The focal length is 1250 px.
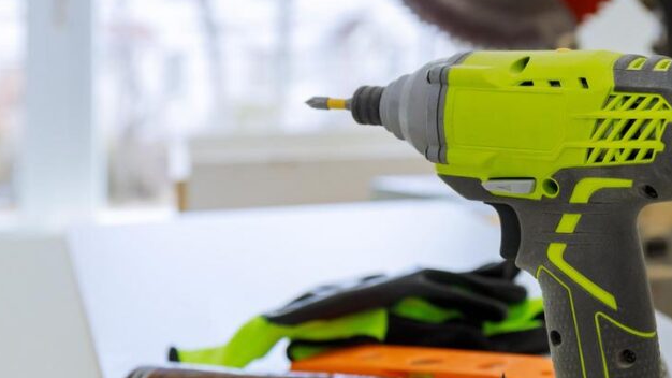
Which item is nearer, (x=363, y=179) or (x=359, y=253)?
(x=359, y=253)

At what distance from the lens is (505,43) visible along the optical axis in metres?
1.66

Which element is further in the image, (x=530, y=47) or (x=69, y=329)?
(x=69, y=329)

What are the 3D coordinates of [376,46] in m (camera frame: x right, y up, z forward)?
(0.10, 0.36, 3.13)

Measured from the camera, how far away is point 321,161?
260 cm

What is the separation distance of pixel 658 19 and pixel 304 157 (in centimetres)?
110

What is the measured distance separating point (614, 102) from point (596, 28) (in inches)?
92.4

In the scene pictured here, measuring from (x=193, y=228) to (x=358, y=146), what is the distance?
4.49 ft

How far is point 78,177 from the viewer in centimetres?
299

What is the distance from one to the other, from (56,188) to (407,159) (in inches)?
33.9

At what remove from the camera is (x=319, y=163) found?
102 inches

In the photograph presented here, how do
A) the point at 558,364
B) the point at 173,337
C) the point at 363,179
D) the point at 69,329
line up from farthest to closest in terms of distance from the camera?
1. the point at 363,179
2. the point at 69,329
3. the point at 173,337
4. the point at 558,364

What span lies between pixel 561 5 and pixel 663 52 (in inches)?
5.7

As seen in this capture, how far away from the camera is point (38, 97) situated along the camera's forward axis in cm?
294

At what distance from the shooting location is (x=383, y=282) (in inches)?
40.7

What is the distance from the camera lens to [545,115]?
68cm

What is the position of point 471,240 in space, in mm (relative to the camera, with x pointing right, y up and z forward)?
(176, -66, 1615)

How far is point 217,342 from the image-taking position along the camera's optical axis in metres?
1.13

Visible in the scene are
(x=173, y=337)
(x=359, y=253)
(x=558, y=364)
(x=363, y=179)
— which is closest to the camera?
(x=558, y=364)

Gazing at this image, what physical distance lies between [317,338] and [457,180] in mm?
336

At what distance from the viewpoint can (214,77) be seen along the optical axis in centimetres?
309

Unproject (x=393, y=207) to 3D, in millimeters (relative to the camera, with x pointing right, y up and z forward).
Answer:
(86, -28, 1866)

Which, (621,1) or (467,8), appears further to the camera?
(621,1)
